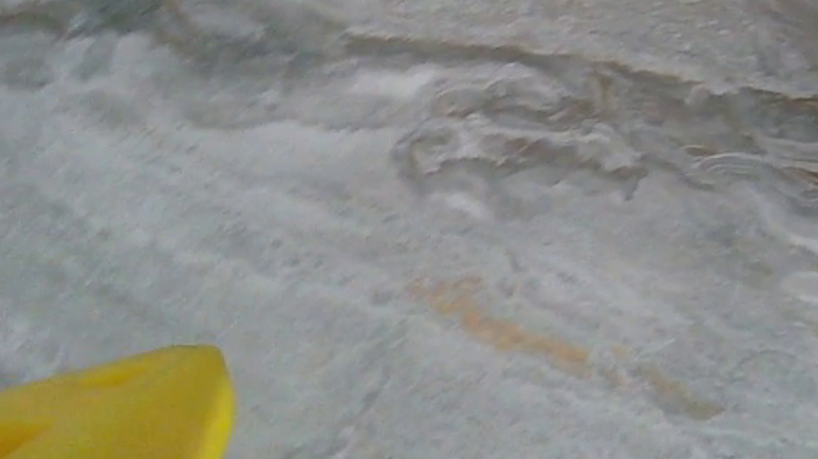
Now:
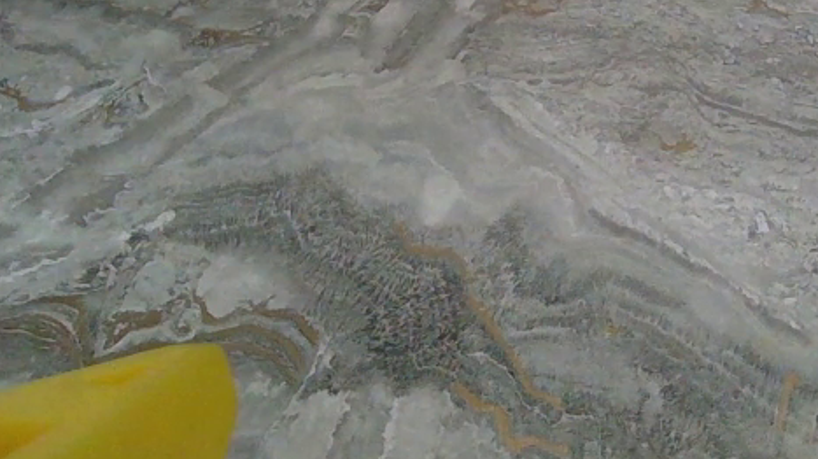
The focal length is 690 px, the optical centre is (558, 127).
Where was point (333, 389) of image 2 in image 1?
[83, 36]
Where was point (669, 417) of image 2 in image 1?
[265, 40]
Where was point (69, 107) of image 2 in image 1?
out of view
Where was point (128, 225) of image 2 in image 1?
out of view
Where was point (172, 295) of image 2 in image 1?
out of view
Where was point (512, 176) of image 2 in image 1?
out of view
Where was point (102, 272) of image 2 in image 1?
out of view
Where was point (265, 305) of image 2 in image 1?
[39, 1]
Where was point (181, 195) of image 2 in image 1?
out of view
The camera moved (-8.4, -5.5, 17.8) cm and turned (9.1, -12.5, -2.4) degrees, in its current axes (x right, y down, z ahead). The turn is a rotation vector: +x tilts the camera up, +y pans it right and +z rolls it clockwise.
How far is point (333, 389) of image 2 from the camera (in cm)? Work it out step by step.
In image 1: (83, 36)
Lens distortion: small
With the camera's turn undone = (83, 36) rotated by (-9.1, 12.5, 2.4) degrees = (283, 136)
Shift in y = 136 - 389 = -253 px
Pixels from centre = 136 - 127 = 9 px
Depth = (focal length * move down - pixels from centre * move ahead) / shift = (690 * (-5.5) - 9 * 17.8) / (-253) = (-3795 - 160.2) / (-253) = -3955.2 / (-253) = 15.6 cm
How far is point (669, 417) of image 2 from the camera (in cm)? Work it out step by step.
In image 1: (265, 40)
Lens distortion: small
With the camera's turn undone = (265, 40) rotated by (-9.1, 12.5, 2.4) degrees = (433, 144)
Shift in y = 144 - 417 = -273 px
Pixels from centre = 144 - 127 = 17 px
Depth = (focal length * move down - pixels from centre * move ahead) / shift = (690 * (-5.5) - 17 * 17.8) / (-273) = (-3795 - 302.6) / (-273) = -4097.6 / (-273) = 15.0 cm
